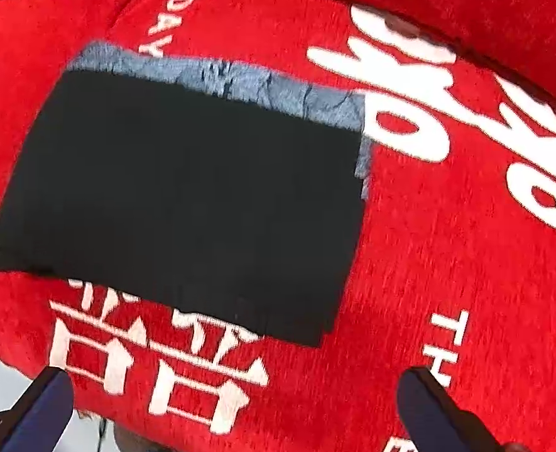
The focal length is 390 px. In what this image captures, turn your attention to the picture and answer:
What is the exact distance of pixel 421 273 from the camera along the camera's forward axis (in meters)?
0.35

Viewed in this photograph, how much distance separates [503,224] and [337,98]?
0.757 ft

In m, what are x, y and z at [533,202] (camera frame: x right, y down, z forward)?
(0.297, -0.033, 0.378)

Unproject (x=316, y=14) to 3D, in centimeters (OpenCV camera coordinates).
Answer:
(4.9, -24.3, 39.8)

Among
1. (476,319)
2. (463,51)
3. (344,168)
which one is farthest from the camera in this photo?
(463,51)

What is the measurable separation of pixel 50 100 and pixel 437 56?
417mm

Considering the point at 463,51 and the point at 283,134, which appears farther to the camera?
the point at 463,51

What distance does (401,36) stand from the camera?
406 mm

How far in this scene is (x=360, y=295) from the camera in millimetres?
339

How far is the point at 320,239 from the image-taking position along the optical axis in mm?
275

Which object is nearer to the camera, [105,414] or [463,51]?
[105,414]

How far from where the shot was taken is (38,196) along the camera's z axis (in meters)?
0.26

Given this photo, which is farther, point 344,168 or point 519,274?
point 519,274

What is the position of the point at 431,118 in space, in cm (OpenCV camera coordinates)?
(16.7, -11.7, 38.4)

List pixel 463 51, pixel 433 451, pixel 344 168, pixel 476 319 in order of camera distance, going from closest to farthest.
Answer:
1. pixel 433 451
2. pixel 344 168
3. pixel 476 319
4. pixel 463 51

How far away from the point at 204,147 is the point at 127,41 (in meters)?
0.22

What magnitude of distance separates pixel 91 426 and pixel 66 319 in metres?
0.61

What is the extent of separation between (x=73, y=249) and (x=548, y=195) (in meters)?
0.50

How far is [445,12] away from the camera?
1.137ft

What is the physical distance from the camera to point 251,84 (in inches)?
11.68

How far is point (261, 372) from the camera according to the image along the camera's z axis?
32.5cm

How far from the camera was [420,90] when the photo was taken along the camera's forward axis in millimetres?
391

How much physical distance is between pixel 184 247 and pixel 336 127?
145mm
